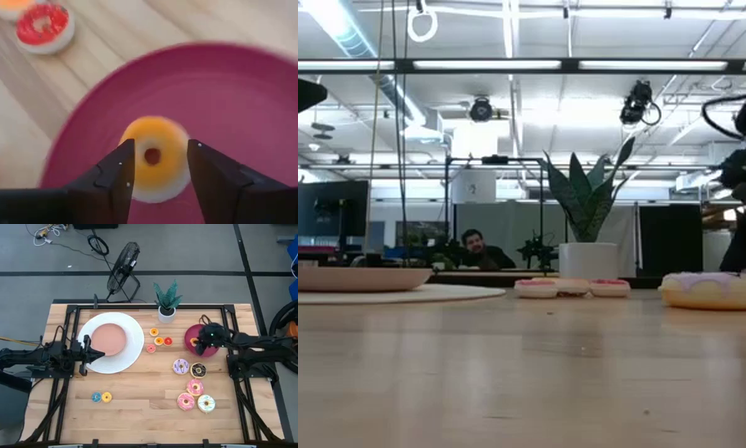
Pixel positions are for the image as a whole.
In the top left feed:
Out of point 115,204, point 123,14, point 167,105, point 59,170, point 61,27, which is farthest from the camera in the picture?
point 123,14

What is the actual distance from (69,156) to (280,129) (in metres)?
0.135

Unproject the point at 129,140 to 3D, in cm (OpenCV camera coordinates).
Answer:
(-1.0, 1.4, 10.4)

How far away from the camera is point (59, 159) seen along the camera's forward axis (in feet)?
0.409

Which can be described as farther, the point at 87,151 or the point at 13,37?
the point at 13,37

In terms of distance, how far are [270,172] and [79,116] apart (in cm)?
12.6

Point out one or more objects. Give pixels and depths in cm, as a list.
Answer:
- magenta dish (270, 106): 13.3 cm
- orange donut (152, 156): 12.5 cm

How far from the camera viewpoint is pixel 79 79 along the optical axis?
0.164 metres

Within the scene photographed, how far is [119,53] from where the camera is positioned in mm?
170

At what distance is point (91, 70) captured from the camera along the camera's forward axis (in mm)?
166

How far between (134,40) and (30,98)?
98mm

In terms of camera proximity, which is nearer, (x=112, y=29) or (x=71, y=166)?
(x=71, y=166)

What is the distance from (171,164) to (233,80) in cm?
7.3

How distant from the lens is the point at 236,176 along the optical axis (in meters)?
0.066

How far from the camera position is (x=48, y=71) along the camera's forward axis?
16.9 cm

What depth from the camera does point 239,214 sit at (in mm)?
62

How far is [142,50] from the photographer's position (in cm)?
17.0

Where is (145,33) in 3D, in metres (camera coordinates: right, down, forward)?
(-0.003, -0.068, 0.176)
